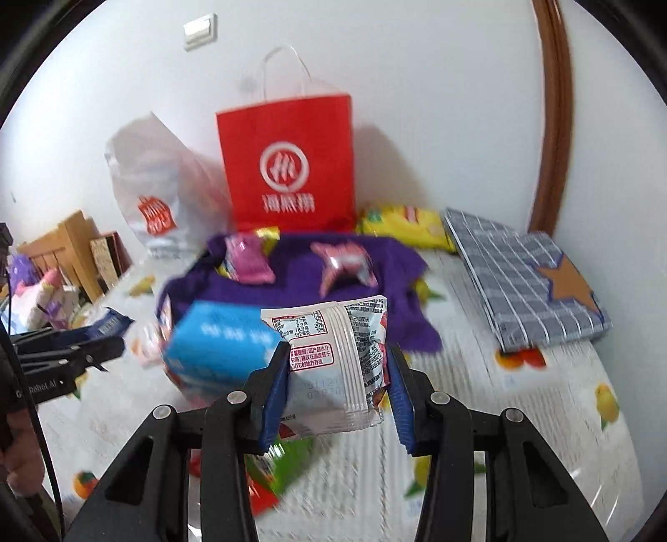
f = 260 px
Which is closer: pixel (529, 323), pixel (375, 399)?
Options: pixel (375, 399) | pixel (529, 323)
pixel (375, 399)

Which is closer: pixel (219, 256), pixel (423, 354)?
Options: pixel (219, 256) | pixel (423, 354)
pixel (423, 354)

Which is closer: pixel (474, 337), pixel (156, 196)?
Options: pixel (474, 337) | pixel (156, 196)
pixel (474, 337)

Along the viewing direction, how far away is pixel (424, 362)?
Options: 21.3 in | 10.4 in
10.4 in

